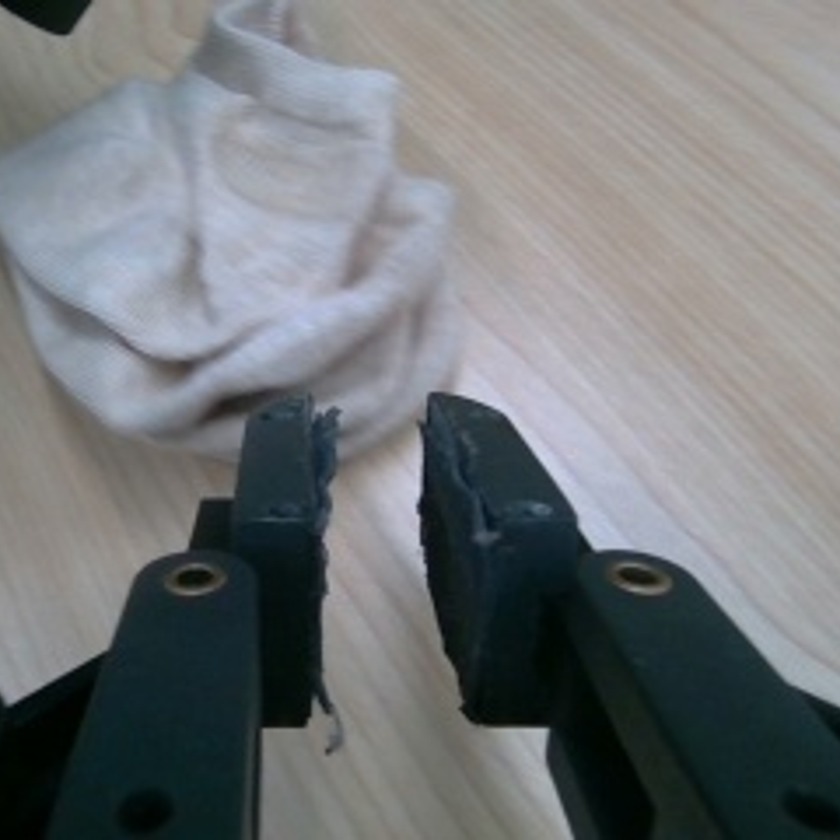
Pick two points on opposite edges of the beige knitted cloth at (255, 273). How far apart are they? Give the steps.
Actual size: about 8.4 cm
Edges: (128, 85), (369, 442)
Size in the image = sqrt((369 - 128)^2 + (442 - 85)^2) = 431 px
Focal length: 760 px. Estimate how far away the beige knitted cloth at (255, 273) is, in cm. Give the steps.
Distance = focal length * actual size / size in the image = 760 * 8.4 / 431 = 14.8 cm
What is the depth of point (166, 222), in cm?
13.8
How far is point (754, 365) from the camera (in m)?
0.141
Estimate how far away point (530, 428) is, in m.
0.143
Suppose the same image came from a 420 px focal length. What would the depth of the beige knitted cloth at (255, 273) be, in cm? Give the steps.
Distance = focal length * actual size / size in the image = 420 * 8.4 / 431 = 8.2 cm
